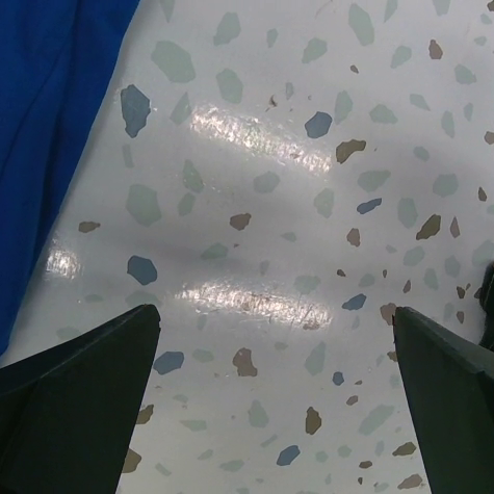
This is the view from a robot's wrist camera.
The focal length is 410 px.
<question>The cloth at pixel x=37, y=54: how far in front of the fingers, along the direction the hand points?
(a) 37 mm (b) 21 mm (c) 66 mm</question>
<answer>(c)</answer>
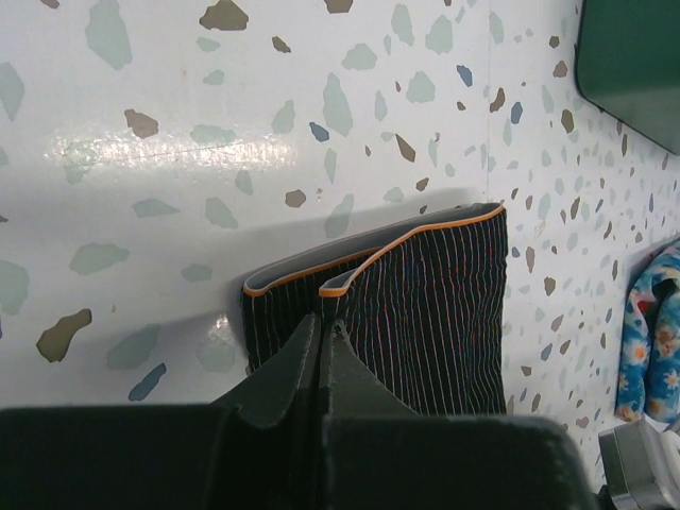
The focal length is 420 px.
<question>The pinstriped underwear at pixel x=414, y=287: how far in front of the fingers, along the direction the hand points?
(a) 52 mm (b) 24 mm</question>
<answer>(a)</answer>
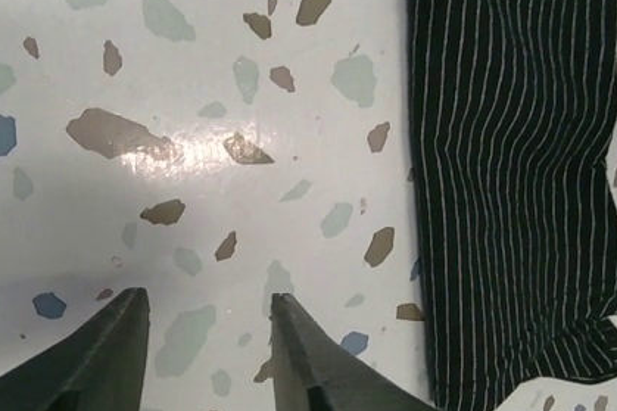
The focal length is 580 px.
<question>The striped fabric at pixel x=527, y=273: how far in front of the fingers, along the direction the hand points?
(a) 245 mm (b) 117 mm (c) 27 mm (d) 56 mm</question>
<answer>(d)</answer>
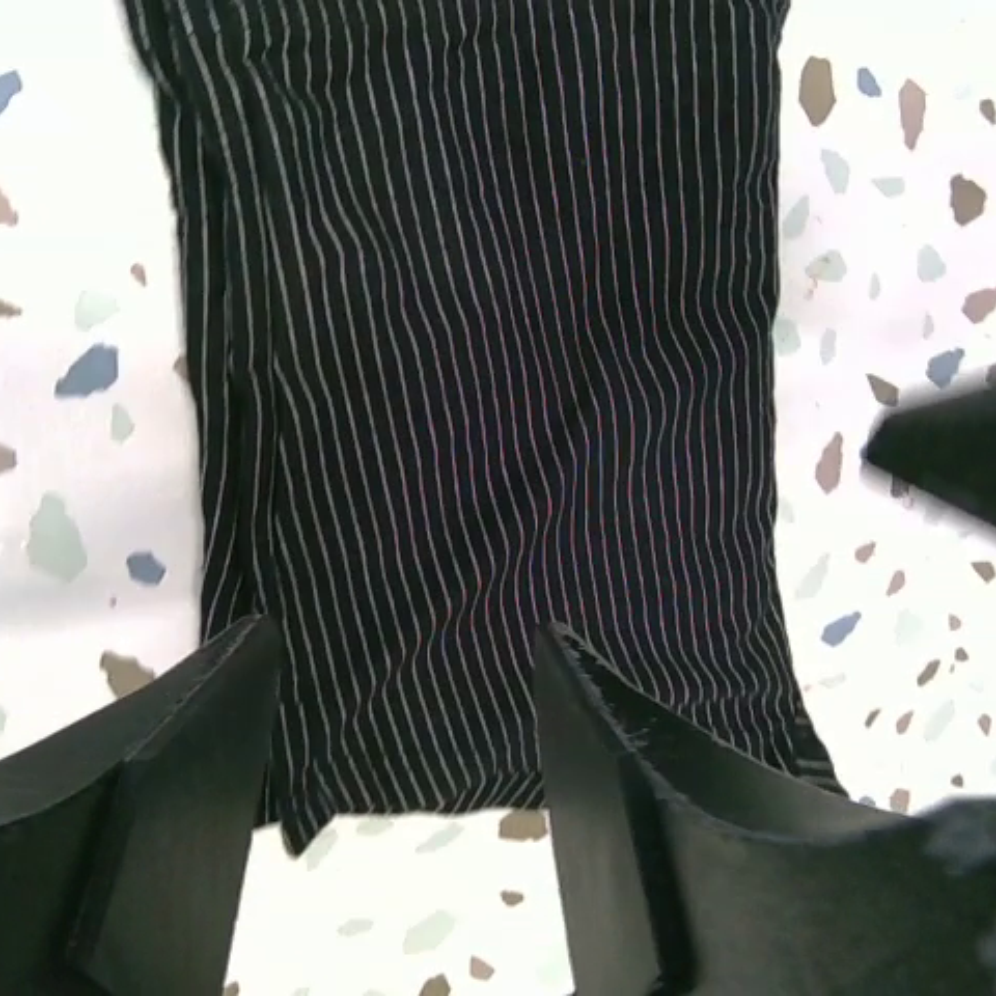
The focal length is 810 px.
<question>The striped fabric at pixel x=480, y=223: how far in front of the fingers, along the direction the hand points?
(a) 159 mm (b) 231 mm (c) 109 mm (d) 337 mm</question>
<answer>(c)</answer>
